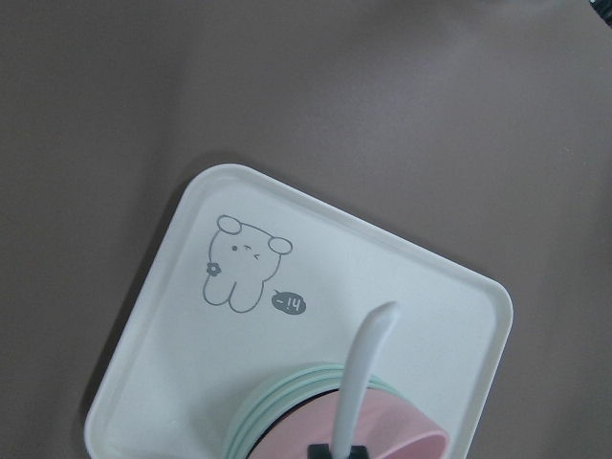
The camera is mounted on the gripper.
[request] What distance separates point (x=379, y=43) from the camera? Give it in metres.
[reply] Point (x=379, y=43) sits about 0.355 metres away.
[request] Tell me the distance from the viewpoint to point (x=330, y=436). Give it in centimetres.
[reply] Close to 21.7 centimetres.
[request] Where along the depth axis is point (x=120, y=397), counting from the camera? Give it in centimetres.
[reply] I'd say 29.4 centimetres.
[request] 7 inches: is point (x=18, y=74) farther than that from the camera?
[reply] Yes
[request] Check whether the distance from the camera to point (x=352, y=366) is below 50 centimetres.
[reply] Yes
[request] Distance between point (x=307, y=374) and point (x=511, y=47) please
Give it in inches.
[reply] 13.3 inches
